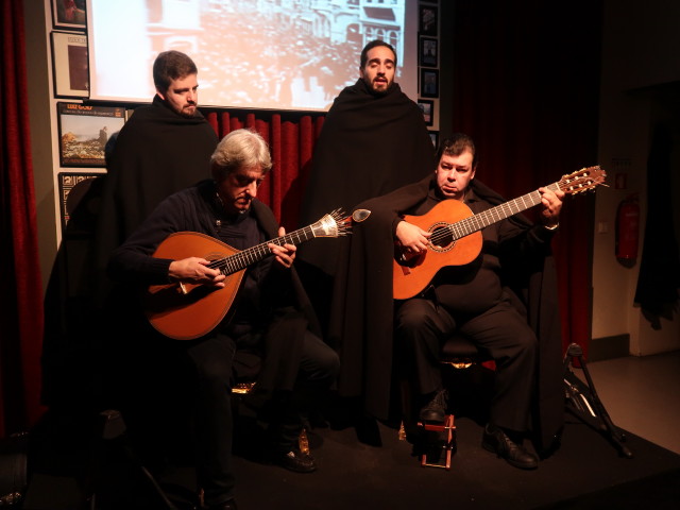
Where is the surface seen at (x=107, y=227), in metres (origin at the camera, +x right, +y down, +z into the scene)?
(-1.08, -0.13, 2.57)

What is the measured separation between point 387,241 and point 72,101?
1.77 meters

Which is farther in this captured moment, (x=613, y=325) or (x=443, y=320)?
(x=613, y=325)

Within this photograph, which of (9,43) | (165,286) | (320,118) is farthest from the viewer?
(320,118)

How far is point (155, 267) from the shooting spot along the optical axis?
2127mm

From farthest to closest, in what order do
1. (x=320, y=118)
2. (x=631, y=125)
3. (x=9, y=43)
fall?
(x=631, y=125), (x=320, y=118), (x=9, y=43)

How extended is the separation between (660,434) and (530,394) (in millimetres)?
941

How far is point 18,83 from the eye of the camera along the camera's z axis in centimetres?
270

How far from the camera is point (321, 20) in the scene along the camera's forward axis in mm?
3232

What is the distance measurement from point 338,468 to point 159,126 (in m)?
1.76

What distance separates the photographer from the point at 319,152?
295 cm

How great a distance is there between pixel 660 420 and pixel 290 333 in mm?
2213

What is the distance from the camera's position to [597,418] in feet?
9.36

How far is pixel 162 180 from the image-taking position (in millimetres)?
2580

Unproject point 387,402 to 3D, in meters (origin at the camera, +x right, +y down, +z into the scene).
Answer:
(0.22, 0.68, 2.53)

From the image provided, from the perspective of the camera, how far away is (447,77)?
143 inches

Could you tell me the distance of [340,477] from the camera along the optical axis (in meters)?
2.34

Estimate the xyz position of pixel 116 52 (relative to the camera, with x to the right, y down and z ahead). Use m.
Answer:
(-1.16, -1.05, 2.85)

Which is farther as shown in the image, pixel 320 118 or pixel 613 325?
pixel 613 325

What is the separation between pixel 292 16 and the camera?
124 inches

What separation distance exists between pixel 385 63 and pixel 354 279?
1.19 metres

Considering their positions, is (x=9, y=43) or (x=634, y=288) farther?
(x=634, y=288)

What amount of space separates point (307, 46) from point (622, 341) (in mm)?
3203
